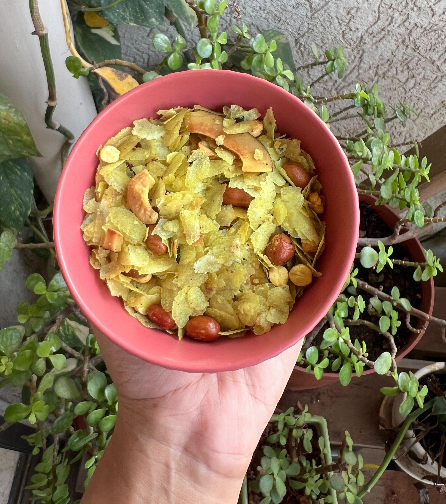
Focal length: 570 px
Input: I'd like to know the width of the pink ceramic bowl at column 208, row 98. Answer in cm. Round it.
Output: About 13 centimetres.
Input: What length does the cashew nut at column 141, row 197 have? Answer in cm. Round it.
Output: About 2 centimetres.
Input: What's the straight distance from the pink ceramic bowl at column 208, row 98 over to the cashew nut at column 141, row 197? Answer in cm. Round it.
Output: About 6 centimetres.
